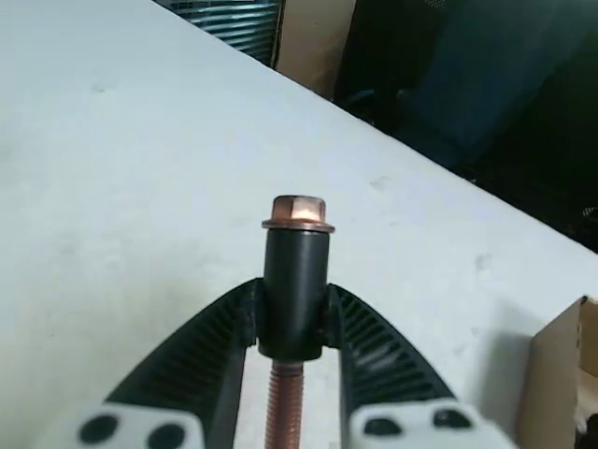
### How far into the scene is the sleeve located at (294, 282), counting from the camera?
12 centimeters.

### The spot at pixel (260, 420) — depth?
20 centimeters.

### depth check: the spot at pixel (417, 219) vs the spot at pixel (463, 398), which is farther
The spot at pixel (417, 219).

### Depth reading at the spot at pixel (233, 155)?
35 centimeters.

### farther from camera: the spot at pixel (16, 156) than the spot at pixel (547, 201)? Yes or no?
No.

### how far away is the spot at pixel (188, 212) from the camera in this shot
29 centimeters.

